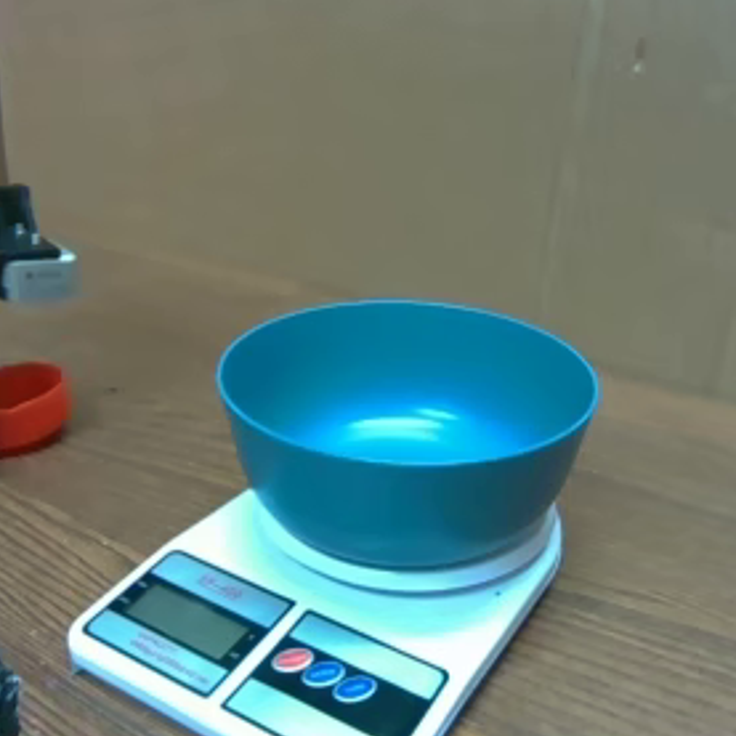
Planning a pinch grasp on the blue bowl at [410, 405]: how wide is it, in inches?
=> approximately 5.3 in
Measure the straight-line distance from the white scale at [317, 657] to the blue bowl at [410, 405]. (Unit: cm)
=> approximately 16.2 cm
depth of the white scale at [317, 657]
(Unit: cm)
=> approximately 33.3 cm
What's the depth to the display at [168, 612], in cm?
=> approximately 35.1 cm
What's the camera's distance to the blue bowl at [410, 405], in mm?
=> approximately 461 mm
